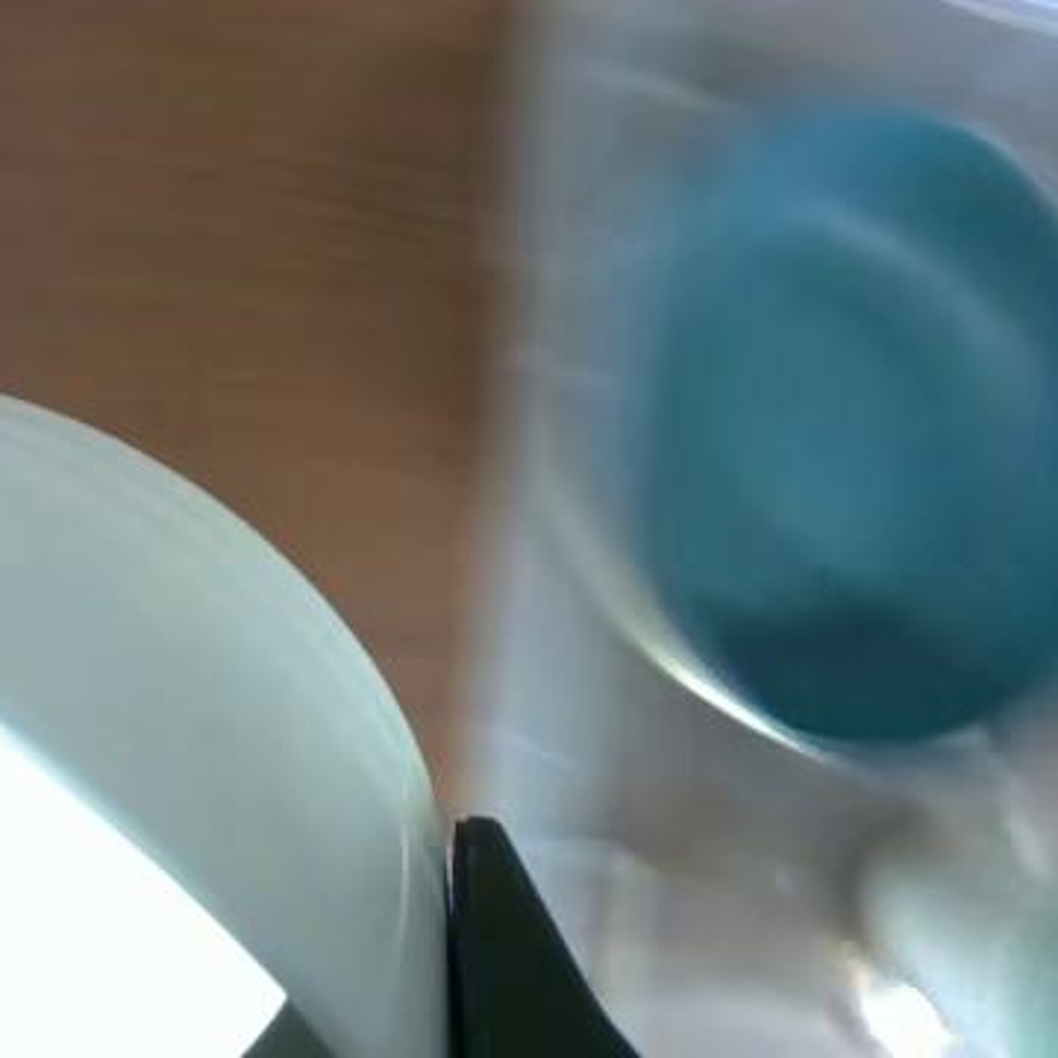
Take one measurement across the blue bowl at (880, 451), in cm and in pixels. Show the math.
Physical size ≈ 19.7 cm
Edge pixels: (858, 746), (898, 107)
Size in pixels = √((898 − 858)² + (746 − 107)²) = 640 px
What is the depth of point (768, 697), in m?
0.290
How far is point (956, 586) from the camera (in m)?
0.318
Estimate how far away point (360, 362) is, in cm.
33.4
